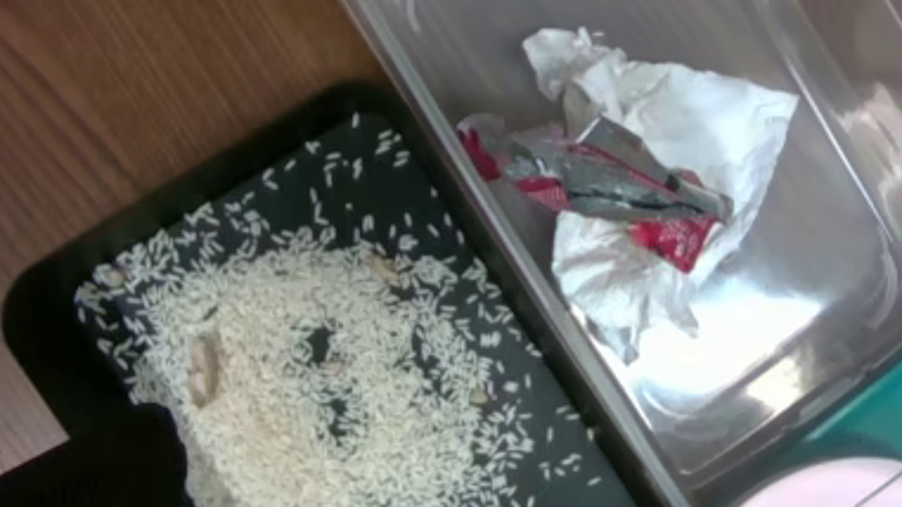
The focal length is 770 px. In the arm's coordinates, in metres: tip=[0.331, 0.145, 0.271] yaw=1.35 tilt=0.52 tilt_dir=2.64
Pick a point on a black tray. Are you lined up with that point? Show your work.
Black tray: at (74, 375)
Going straight down, the gripper lands at: (459, 272)
Error right in the image ≈ -0.169 m
Error up in the image ≈ -0.046 m
Image right, in the arm's axes = (cos(yaw), sin(yaw)) = (cos(1.35), sin(1.35)) = (0.219, 0.976)
Image up, in the arm's axes = (-sin(yaw), cos(yaw)) = (-0.976, 0.219)
Move = error right · image right + error up · image up = -0.169 · (0.219, 0.976) + (-0.046) · (-0.976, 0.219) = (0.008, -0.175) m
Target = tip + move = (0.331, 0.145) + (0.008, -0.175) = (0.339, -0.030) m
Distance to move = √(0.008² + (-0.175)²) = 0.175 m
Lined up (within 0.02 m)? 0.175 ≥ 0.02, so no
